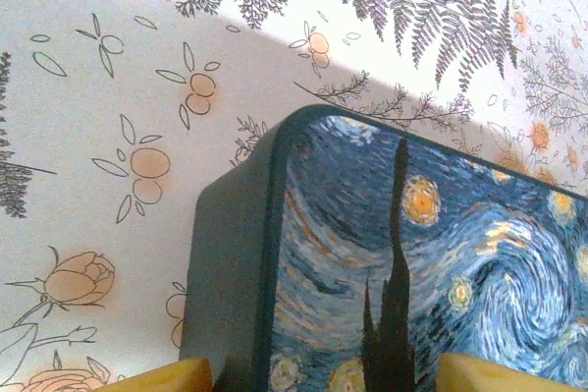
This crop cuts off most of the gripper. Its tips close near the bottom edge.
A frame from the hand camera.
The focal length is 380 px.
Query: Looking at this photo, what's the depth of the blue starry-night box @ (x=363, y=250), in inches? Roughly is fine. Format: JSON
Result: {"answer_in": 3}
